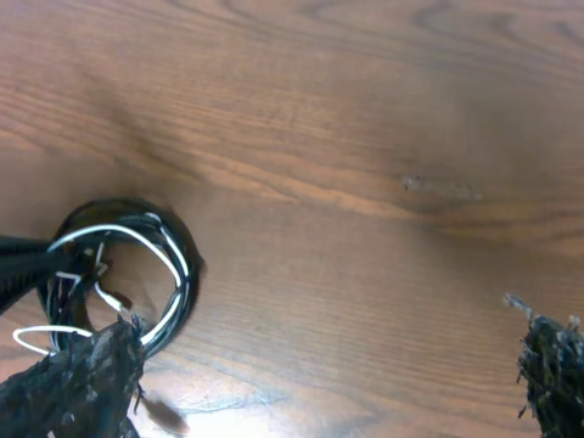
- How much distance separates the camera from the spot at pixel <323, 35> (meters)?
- About 0.46 meters from the camera.
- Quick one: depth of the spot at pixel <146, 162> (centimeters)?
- It's roughly 44 centimeters from the lens.
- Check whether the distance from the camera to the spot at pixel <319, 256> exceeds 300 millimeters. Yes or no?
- yes
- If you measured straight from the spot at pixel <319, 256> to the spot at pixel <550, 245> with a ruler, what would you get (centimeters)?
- About 23 centimeters apart.
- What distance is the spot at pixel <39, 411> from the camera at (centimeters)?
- Around 7 centimeters.
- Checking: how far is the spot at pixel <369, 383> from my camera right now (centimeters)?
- Looks like 35 centimeters.
